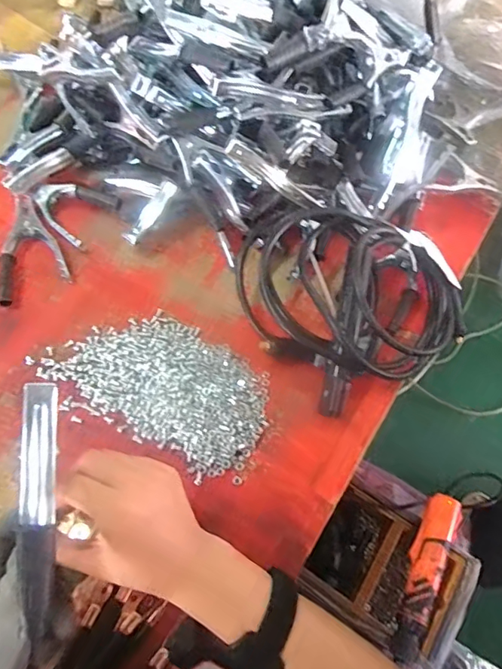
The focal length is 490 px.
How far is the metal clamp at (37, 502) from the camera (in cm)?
30.3
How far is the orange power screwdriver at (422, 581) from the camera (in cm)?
70.6
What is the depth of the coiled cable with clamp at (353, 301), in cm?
57.5
